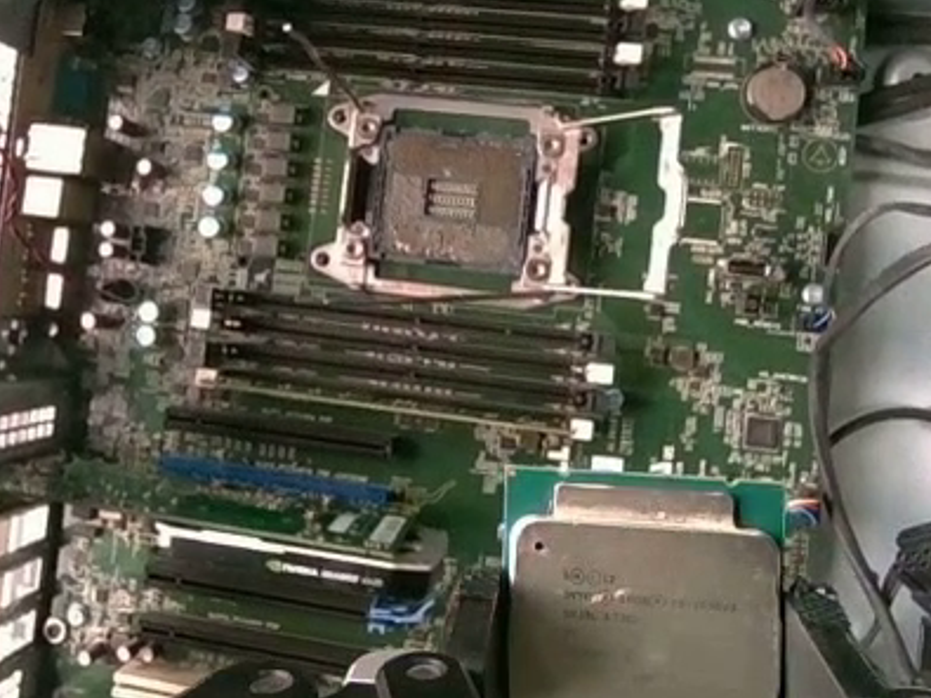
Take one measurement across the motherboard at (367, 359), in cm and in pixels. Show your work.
Actual span ≈ 28.5 cm
Endpoints: (77, 347), (802, 377)
Span in pixels = √((802 − 77)² + (377 − 347)²) = 726 px
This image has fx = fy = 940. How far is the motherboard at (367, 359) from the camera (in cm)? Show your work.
Depth = focal length × actual span / span in pixels = 940 × 28.5 / 726 = 36.9 cm
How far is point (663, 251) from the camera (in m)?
0.300
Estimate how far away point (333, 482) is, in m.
0.360
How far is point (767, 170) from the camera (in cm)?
35.0
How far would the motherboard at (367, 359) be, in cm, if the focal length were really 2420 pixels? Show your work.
Depth = focal length × actual span / span in pixels = 2420 × 28.5 / 726 = 95.0 cm
